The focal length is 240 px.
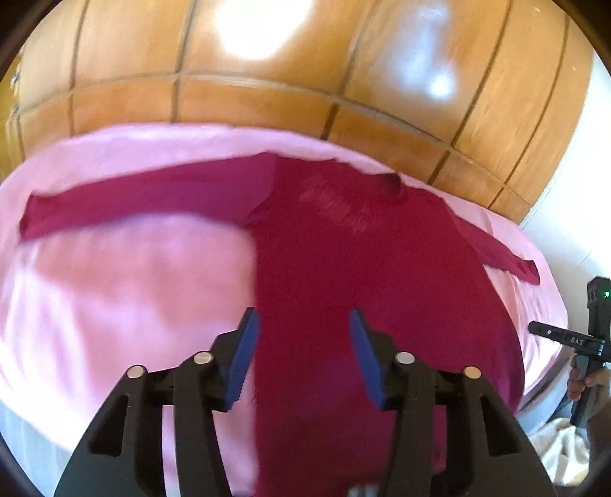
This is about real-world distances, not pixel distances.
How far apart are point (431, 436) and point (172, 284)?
214 mm

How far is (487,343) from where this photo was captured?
231 mm

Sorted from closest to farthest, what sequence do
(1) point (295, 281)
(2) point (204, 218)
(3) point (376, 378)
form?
(3) point (376, 378), (1) point (295, 281), (2) point (204, 218)

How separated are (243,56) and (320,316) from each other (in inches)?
21.42

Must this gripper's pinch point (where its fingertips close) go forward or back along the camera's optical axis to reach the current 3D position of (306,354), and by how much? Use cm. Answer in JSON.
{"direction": "forward", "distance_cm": 4.8}

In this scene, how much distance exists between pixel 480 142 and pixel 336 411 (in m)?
0.843

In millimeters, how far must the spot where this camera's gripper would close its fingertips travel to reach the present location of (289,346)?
66

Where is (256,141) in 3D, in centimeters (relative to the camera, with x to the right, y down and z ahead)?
(-10.3, -23.3, 44.7)

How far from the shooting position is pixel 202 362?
0.070m

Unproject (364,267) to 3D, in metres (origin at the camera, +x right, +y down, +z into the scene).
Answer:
(0.067, 0.017, 0.265)

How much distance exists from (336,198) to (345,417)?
0.283 m

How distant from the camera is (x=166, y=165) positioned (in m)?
0.314

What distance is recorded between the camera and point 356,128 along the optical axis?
0.542 metres

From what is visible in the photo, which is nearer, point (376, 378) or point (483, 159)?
point (376, 378)

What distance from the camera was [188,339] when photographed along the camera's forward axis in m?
0.158

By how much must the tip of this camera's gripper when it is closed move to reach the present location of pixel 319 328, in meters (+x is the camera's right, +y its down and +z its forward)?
(0.013, 0.031, 0.068)

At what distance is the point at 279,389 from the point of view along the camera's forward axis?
0.153 meters

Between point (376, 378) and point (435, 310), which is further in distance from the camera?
point (435, 310)

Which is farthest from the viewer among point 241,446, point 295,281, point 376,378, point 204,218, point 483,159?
point 483,159

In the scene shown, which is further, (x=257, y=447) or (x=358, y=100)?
(x=358, y=100)

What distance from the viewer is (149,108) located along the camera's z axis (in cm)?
40.9

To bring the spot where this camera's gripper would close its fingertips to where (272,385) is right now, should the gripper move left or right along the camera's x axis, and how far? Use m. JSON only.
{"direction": "left", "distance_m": 0.024}

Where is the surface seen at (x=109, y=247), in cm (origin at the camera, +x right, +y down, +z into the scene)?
(-20.8, -0.6, 18.7)

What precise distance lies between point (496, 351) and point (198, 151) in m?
0.572

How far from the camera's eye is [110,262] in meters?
0.177

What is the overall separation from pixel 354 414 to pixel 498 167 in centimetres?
95.2

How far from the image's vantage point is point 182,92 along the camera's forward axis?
16.04 inches
